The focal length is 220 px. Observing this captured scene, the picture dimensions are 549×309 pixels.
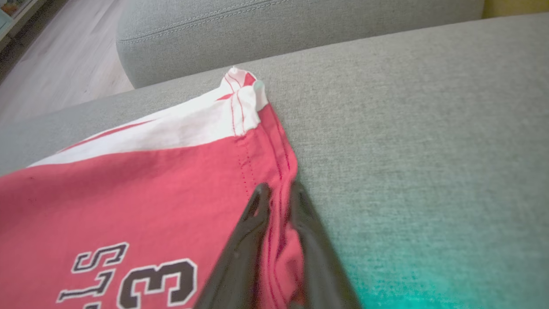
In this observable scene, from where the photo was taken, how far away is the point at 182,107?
0.16m

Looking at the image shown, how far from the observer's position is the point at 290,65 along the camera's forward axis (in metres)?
0.15

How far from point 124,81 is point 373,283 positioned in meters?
1.18

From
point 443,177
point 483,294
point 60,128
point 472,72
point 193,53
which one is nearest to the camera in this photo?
point 483,294

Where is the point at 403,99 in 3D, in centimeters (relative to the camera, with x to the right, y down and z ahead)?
(6.6, -2.8, 11.2)

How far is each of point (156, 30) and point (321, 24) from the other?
0.758 ft

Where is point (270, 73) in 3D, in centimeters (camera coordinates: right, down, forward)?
(-0.3, -5.5, 15.3)

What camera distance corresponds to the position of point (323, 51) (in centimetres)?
15.2

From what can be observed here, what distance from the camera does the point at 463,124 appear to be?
0.317ft

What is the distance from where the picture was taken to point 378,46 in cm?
14.1

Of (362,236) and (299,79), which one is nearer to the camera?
(362,236)

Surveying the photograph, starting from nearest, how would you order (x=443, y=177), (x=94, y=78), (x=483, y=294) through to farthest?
1. (x=483, y=294)
2. (x=443, y=177)
3. (x=94, y=78)

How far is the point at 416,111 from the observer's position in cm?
10.6

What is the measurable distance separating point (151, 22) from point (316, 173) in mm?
359

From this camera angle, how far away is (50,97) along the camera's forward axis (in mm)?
1112

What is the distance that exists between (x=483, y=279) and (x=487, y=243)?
12mm

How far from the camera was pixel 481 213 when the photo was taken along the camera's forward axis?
0.07m

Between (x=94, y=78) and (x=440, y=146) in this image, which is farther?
(x=94, y=78)

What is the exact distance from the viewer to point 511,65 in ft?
0.35

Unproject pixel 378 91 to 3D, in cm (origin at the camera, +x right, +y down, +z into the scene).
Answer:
(5.6, -3.4, 11.9)

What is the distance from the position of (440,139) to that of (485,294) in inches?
2.42

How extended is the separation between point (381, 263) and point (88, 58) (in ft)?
5.34

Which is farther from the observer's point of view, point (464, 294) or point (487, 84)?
point (487, 84)
